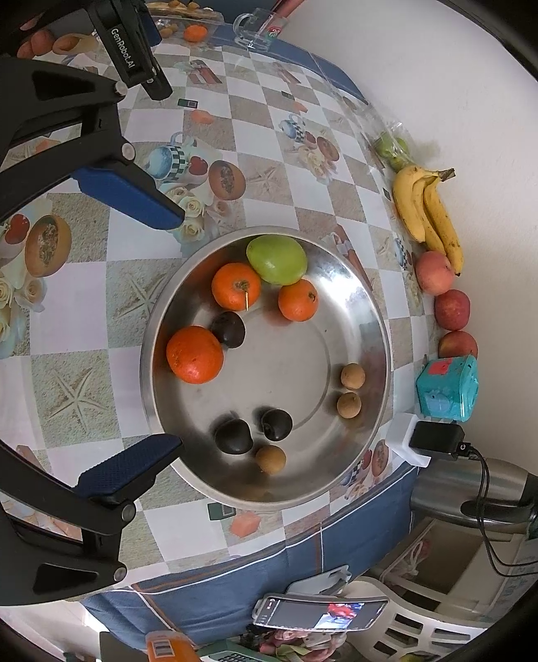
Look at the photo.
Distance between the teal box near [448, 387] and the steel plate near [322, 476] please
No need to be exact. 0.22 meters
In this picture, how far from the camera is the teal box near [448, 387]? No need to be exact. 0.26 meters
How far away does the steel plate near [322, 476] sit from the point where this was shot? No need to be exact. 0.20 meters
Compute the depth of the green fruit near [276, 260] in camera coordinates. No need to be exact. 0.18 meters
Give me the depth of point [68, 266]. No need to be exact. 0.15 meters
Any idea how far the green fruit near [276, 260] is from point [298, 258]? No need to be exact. 0.02 meters
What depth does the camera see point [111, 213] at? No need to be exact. 0.17 meters
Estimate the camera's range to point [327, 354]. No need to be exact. 0.24 meters
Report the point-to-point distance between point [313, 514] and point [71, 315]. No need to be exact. 0.30 meters
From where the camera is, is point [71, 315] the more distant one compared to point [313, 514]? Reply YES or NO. NO
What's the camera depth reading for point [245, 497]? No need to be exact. 0.16 meters
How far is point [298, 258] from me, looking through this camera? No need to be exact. 0.19 meters
